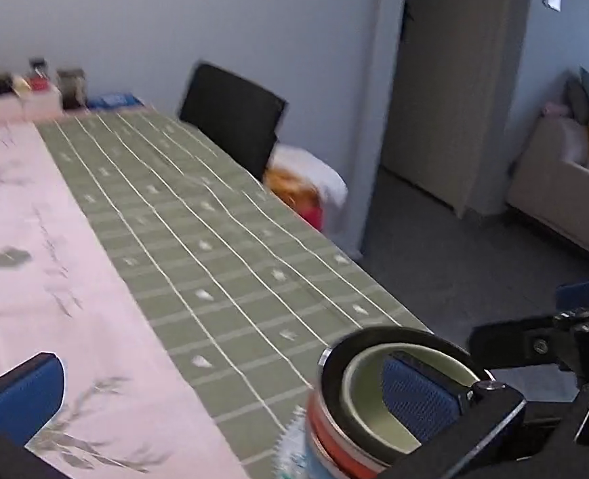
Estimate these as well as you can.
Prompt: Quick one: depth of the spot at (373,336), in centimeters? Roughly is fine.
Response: Around 34 cm

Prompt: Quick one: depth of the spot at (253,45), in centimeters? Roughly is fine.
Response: Around 140 cm

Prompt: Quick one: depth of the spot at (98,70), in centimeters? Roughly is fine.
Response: Around 117 cm

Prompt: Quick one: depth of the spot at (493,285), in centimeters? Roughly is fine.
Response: Around 214 cm

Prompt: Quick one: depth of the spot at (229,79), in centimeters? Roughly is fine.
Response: Around 102 cm

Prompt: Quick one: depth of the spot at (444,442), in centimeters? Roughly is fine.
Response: Around 8 cm

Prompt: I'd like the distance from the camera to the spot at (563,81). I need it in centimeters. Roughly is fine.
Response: Around 256 cm

